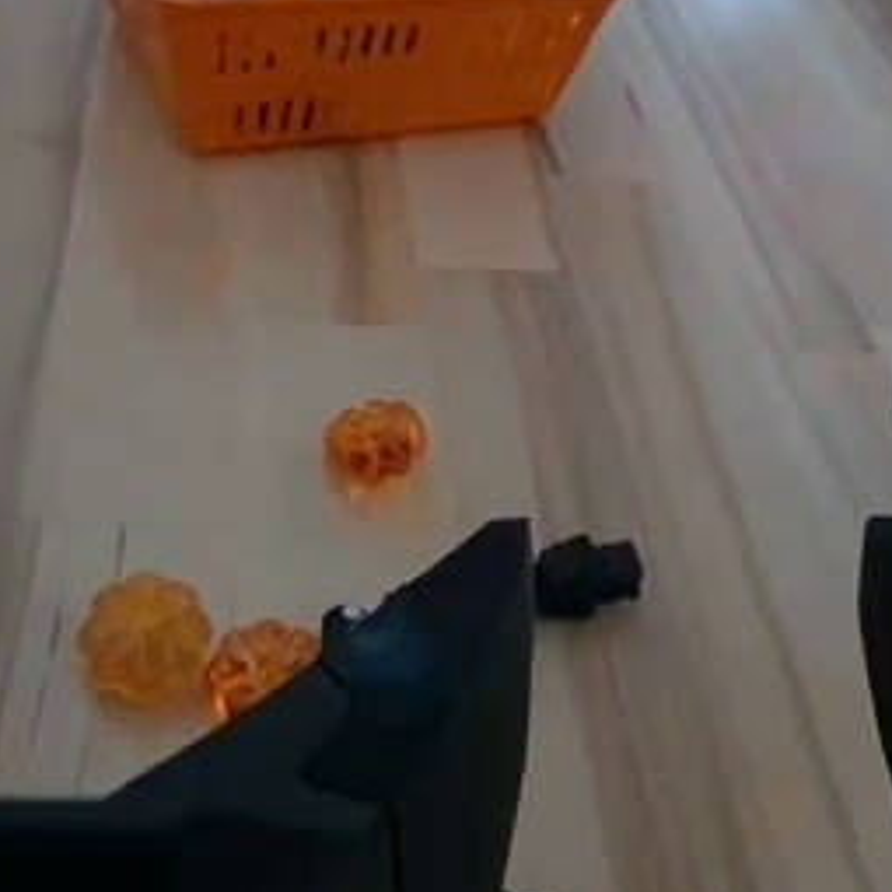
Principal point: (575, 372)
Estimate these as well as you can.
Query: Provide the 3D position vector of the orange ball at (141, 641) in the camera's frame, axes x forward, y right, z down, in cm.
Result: (20.8, -8.1, 4.9)
